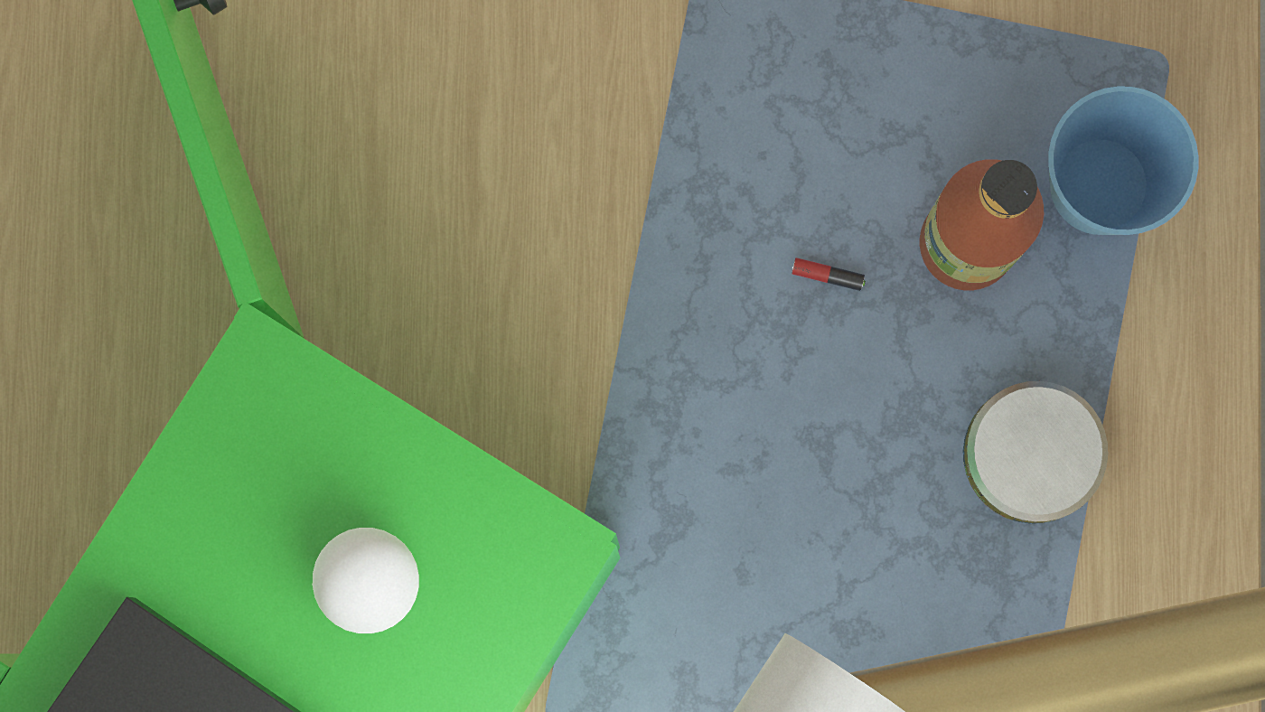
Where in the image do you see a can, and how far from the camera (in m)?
(1035, 452), 1.918 m

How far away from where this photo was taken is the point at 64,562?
1.953 m

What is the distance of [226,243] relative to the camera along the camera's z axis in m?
1.751

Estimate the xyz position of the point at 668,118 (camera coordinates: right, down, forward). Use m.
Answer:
(0.022, -0.147, 1.974)

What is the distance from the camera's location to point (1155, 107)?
1.885 m

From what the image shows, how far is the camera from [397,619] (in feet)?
5.561

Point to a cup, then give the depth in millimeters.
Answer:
(1121, 162), 1966 millimeters

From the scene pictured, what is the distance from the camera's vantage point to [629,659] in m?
1.943

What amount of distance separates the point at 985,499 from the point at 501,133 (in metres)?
0.374

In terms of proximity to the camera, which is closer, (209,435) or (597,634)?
(209,435)

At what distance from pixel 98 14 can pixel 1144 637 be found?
2.643 ft

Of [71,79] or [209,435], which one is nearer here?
[209,435]

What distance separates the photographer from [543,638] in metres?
1.729

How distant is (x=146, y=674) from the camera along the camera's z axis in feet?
5.571

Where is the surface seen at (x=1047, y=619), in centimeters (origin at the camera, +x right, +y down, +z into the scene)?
(25.3, 16.1, 194.4)

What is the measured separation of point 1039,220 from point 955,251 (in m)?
0.052

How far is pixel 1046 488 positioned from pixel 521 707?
0.344m

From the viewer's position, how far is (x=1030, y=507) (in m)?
1.915
